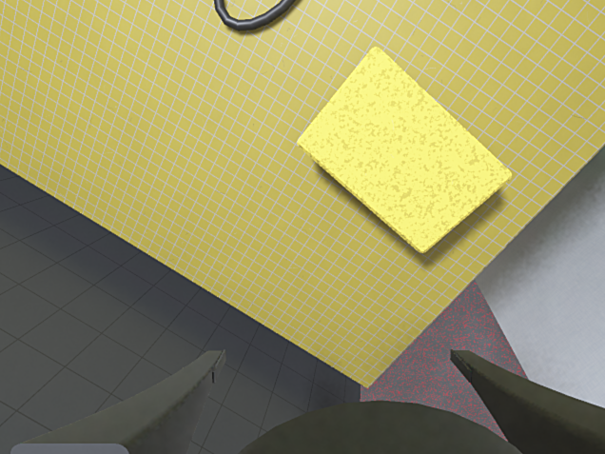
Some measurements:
The estimated distance from the sponge @ 401,152 to the spot at 495,287 is 599 mm.
When the spot at 29,336 and the sponge @ 401,152 are compared by distance to the camera, the closer is the sponge @ 401,152.
In camera coordinates, the spot at 563,172 has a depth of 206 mm.
The camera sees the spot at 495,287 at a depth of 672 mm.
In camera coordinates, the spot at 345,88 has a depth of 177 mm.
